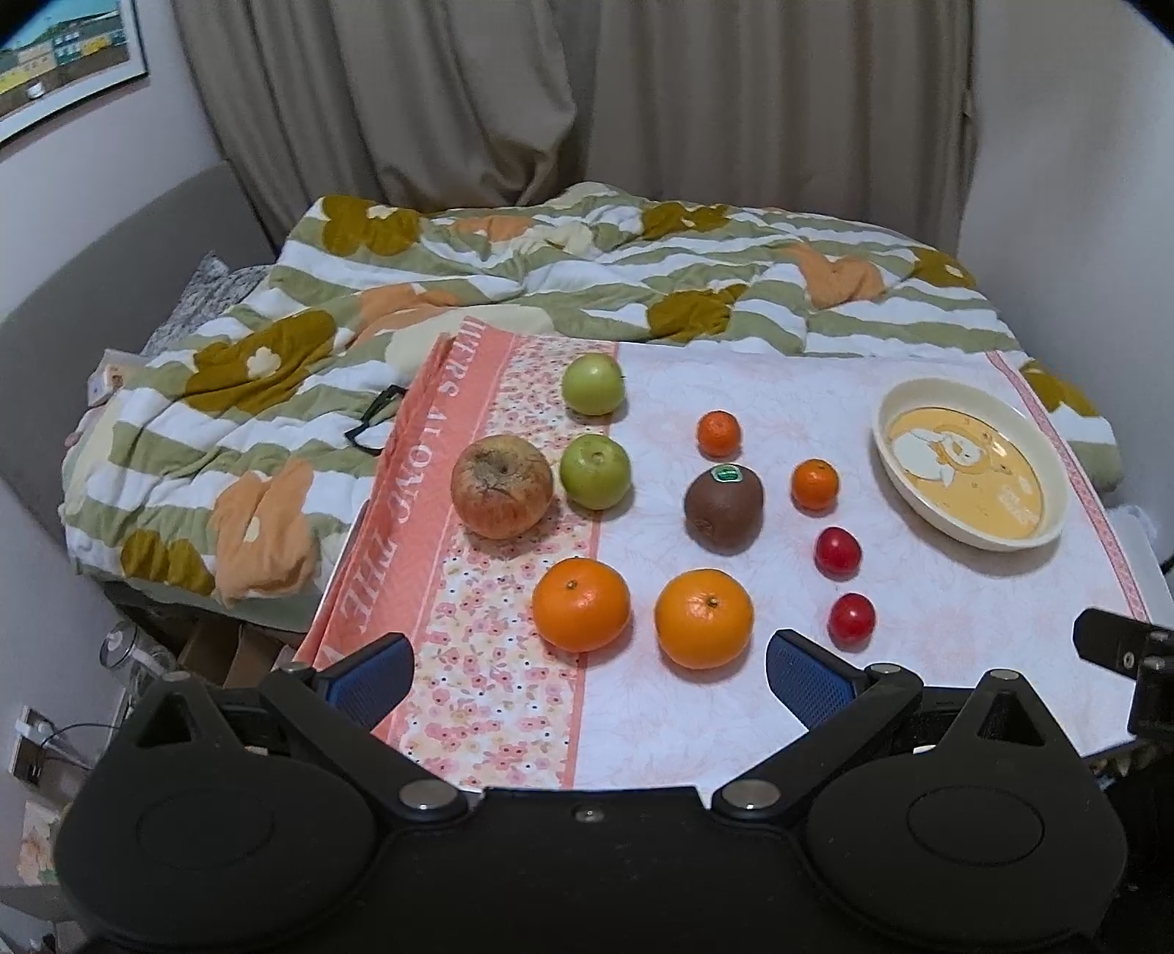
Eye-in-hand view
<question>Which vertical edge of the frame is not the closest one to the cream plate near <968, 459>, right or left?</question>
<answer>Left</answer>
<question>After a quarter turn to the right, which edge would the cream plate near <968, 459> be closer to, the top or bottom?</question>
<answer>Bottom</answer>
